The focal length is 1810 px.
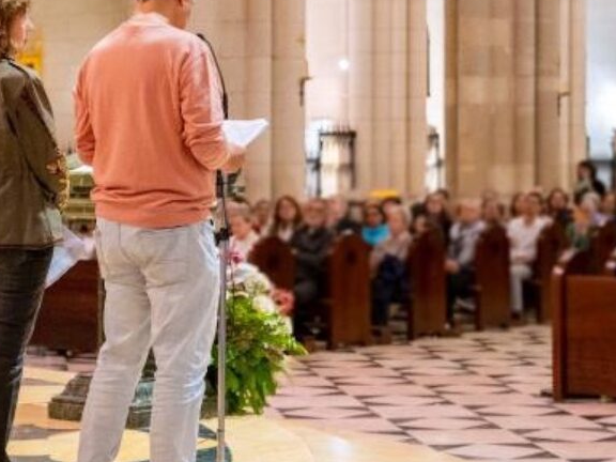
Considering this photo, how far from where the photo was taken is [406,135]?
25637 millimetres

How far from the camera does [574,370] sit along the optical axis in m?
12.5

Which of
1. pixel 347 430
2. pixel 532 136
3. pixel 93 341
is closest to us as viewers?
pixel 347 430

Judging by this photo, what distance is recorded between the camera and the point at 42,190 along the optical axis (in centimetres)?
600

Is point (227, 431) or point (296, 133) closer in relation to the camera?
point (227, 431)

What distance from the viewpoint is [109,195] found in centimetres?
578

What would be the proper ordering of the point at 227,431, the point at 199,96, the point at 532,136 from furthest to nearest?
1. the point at 532,136
2. the point at 227,431
3. the point at 199,96

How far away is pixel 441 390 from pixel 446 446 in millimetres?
2633

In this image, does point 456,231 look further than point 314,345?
Yes

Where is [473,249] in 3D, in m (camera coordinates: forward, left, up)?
(18.23, -1.66, -0.19)

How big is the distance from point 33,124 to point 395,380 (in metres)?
7.99

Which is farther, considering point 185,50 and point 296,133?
point 296,133

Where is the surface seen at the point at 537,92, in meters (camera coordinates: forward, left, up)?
(24.36, -3.08, 1.86)

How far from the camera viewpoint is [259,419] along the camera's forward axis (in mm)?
8685

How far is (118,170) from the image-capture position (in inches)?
226

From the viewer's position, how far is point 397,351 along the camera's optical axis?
15.8 meters

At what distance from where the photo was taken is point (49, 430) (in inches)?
318

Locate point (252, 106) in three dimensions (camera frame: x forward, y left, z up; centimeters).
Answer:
(1809, 55, 124)

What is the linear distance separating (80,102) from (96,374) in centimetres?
90

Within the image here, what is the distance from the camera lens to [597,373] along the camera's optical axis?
12413 mm

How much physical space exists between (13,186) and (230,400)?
10.4 feet

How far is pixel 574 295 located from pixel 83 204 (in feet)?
17.3

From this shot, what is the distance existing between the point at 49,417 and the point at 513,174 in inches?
631
